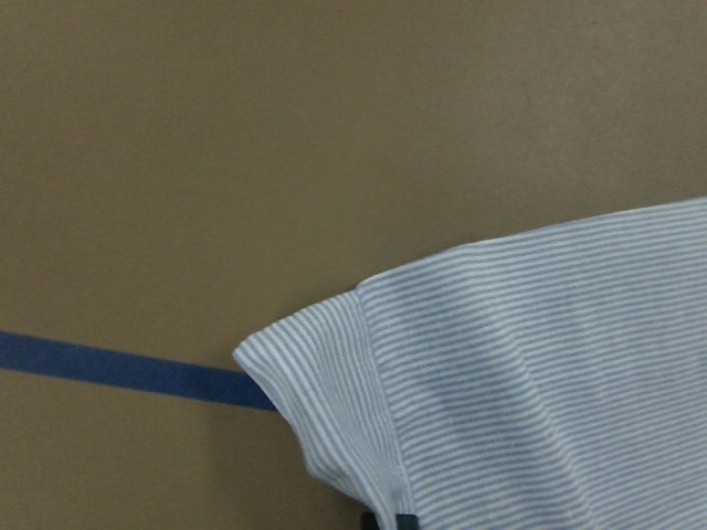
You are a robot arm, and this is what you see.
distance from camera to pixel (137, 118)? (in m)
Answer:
0.158 metres.
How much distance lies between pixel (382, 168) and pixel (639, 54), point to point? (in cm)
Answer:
12.1 centimetres.
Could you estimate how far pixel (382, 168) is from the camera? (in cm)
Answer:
17.7 centimetres.
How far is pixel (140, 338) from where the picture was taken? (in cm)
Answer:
15.5 centimetres.
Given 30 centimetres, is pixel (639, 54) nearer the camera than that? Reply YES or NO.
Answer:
YES.
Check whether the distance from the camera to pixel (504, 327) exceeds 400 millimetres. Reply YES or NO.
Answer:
NO.
